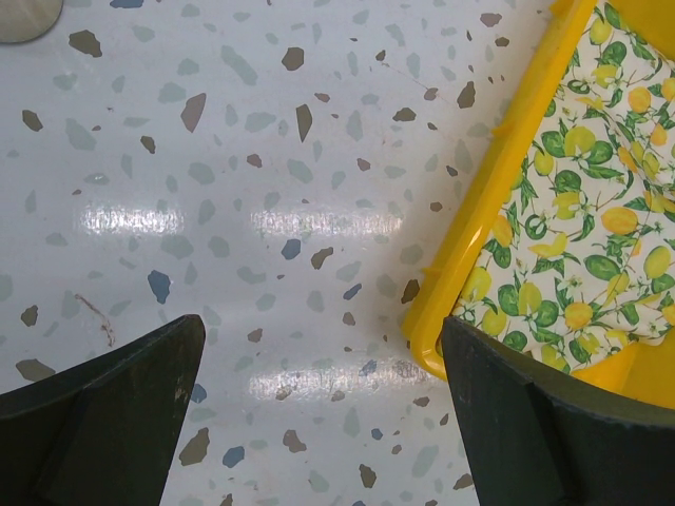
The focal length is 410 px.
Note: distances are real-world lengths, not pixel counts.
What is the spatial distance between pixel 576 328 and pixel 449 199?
132 millimetres

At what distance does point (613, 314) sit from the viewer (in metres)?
0.336

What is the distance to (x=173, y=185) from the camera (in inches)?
10.50

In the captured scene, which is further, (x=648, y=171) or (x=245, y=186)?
(x=648, y=171)

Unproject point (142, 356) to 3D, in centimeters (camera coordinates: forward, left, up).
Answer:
(10.1, 5.0, -2.5)

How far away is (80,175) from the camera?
9.92 inches

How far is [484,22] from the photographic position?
0.334 metres

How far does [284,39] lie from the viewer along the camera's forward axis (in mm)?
288

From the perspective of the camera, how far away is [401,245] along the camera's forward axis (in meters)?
0.310

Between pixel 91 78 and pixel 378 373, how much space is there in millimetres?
274

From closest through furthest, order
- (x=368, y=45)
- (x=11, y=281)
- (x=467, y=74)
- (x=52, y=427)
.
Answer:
1. (x=52, y=427)
2. (x=11, y=281)
3. (x=368, y=45)
4. (x=467, y=74)

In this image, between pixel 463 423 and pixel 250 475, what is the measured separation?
0.684ft

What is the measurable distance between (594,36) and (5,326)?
47.0 centimetres

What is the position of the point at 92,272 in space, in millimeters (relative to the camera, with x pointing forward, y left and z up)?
(253, 156, -10)

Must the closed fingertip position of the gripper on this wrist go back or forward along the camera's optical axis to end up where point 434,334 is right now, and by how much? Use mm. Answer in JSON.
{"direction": "forward", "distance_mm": 99}

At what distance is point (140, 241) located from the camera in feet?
0.856

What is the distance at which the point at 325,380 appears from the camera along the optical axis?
0.959 ft

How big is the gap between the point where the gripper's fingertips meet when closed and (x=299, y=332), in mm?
144

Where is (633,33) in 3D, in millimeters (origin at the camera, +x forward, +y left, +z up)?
(343, -244, 188)

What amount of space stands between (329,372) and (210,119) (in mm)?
192

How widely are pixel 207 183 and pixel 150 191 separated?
0.036 m

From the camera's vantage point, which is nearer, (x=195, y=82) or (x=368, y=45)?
(x=195, y=82)

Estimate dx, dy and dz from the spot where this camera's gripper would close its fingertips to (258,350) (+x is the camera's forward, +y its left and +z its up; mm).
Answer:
(132, 50, -40)

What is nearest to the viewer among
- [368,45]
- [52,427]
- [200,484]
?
[52,427]

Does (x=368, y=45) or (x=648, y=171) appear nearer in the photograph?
(x=368, y=45)

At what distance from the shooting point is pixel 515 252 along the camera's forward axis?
0.295m

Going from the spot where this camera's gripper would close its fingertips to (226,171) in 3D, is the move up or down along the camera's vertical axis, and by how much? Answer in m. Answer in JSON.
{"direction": "up", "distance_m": 0.082}
